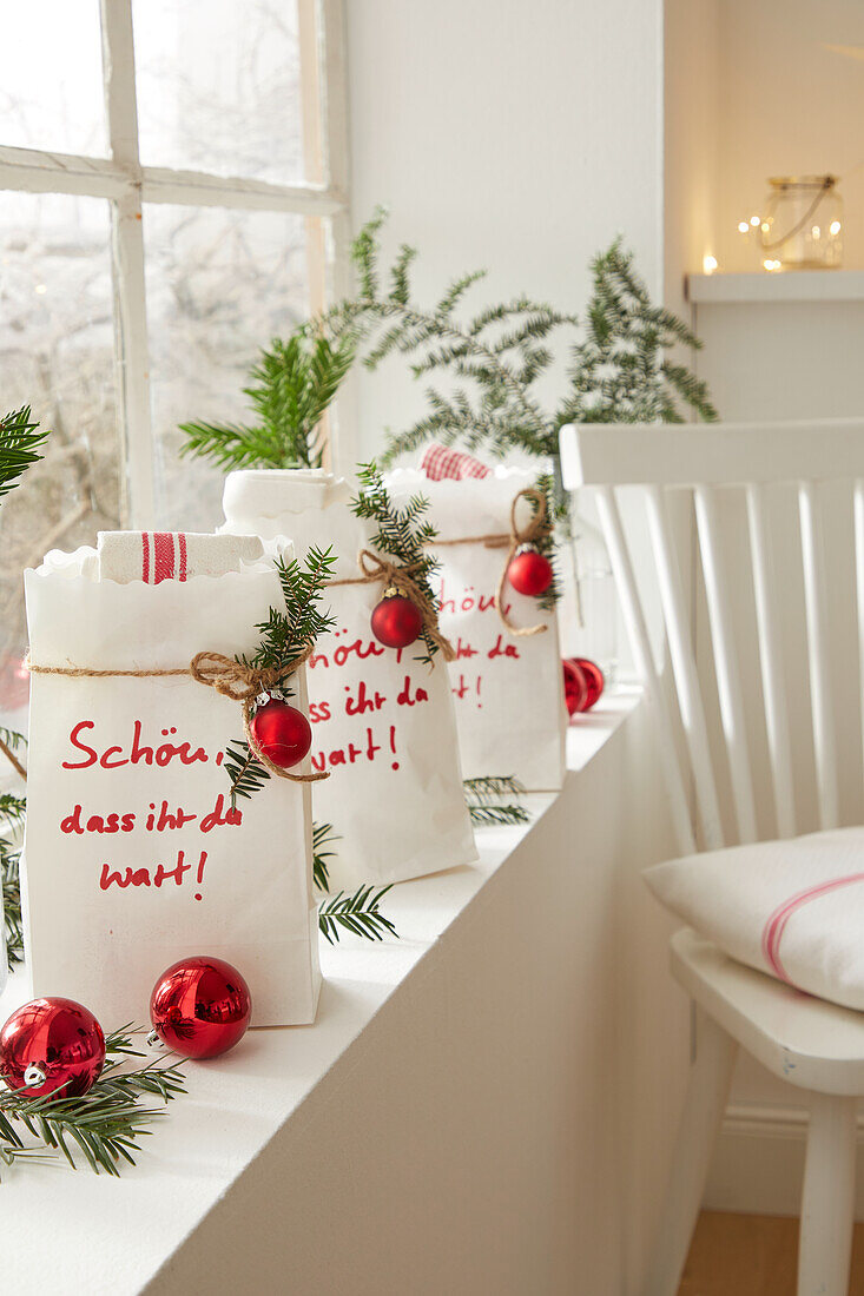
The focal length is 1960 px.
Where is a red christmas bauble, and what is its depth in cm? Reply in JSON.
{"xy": [200, 1007], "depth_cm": 104.7}
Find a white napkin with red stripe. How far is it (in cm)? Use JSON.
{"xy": [171, 555], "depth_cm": 110.4}
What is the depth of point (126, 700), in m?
1.086
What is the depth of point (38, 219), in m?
1.555
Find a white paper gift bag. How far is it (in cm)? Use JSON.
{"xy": [155, 789], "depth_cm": 109.0}
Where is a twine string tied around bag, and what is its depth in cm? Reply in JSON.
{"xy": [222, 683], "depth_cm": 108.3}
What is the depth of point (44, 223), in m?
1.565
